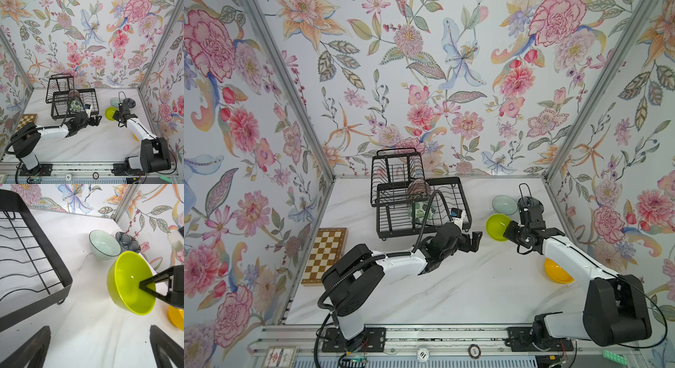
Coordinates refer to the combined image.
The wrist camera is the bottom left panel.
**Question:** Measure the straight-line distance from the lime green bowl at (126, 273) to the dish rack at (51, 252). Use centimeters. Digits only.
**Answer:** 17.8

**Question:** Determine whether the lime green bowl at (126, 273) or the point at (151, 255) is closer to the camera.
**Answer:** lime green bowl at (126, 273)

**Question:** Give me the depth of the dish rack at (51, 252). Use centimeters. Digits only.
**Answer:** 23.0

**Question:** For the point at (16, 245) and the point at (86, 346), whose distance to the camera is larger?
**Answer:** point at (16, 245)

